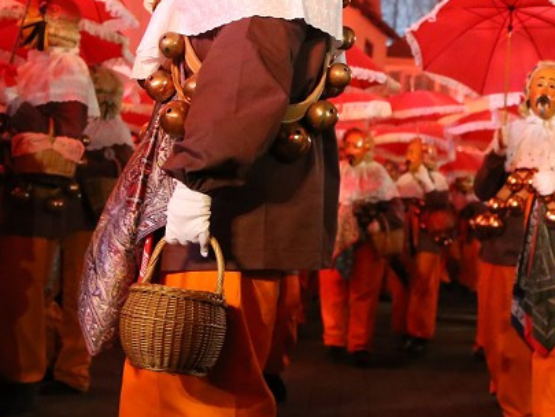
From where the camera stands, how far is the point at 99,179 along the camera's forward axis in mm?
6564

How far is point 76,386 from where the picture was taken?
6.61m

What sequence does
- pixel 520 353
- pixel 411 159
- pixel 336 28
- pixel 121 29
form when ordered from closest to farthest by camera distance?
pixel 336 28 → pixel 520 353 → pixel 121 29 → pixel 411 159

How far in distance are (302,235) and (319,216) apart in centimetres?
8

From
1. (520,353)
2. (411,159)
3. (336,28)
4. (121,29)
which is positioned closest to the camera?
(336,28)

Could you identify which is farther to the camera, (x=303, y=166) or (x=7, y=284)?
(x=7, y=284)

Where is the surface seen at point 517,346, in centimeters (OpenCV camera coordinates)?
(140, 81, 529)

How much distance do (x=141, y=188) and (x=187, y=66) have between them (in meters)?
0.38

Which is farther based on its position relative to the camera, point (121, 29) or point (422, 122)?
point (422, 122)

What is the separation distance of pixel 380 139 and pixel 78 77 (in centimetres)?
707

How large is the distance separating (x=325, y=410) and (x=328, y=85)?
13.6 ft

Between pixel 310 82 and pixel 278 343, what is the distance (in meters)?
1.51

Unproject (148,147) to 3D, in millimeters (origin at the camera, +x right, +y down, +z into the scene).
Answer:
(-377, -189, 2843)

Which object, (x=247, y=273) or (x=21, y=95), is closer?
(x=247, y=273)

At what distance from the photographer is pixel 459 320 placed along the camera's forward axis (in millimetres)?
14956

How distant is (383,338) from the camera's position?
12141mm

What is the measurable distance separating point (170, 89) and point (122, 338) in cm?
78

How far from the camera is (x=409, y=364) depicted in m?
9.44

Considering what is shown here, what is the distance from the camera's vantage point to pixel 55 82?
5656 mm

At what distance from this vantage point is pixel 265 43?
242cm

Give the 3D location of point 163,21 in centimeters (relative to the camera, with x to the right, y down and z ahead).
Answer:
(-33, -56, 277)

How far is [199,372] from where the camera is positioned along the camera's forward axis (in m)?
2.32

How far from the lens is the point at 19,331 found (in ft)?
18.6
